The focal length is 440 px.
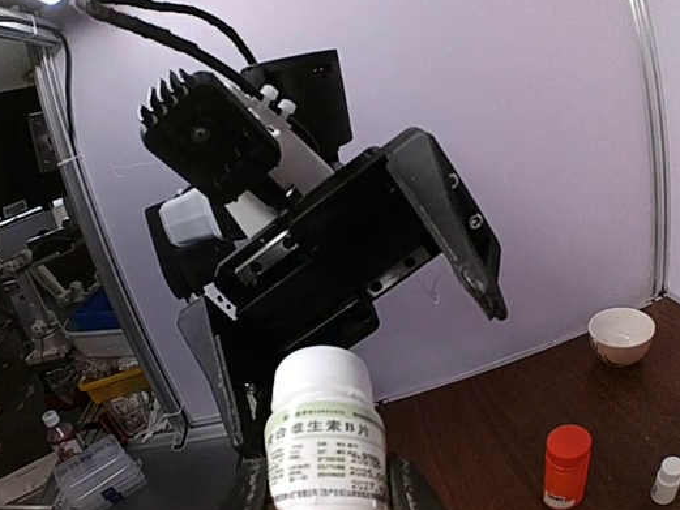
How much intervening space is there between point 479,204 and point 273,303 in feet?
1.870

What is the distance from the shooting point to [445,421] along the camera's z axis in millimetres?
648

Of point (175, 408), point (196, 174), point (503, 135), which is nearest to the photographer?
point (196, 174)

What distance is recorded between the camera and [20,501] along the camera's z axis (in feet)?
2.767

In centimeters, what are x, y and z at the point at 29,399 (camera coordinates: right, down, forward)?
(-215.1, 103.3, 244.9)

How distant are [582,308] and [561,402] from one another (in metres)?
0.262

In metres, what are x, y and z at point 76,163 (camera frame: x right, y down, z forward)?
(-0.407, -0.140, 0.591)

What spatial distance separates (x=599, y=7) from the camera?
60.9 centimetres

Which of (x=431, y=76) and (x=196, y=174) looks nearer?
(x=196, y=174)

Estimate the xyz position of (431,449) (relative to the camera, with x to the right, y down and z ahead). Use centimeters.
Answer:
(13.6, 28.5, 60.1)

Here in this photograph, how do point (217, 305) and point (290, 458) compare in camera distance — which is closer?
point (290, 458)

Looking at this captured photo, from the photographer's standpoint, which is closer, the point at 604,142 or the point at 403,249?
the point at 403,249

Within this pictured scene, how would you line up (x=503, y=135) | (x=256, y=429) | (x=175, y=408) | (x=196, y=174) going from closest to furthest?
(x=256, y=429), (x=196, y=174), (x=503, y=135), (x=175, y=408)

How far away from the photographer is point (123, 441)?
0.727 meters

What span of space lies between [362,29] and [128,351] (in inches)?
30.87

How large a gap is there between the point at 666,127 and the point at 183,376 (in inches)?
40.12

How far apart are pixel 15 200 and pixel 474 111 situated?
2.595ft

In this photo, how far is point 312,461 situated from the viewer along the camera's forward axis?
3.16 inches

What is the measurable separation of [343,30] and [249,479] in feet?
2.071

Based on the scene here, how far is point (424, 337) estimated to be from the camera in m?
0.769

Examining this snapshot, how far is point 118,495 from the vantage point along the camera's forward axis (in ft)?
1.937

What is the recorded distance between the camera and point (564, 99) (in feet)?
2.158

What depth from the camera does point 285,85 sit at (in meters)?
0.239
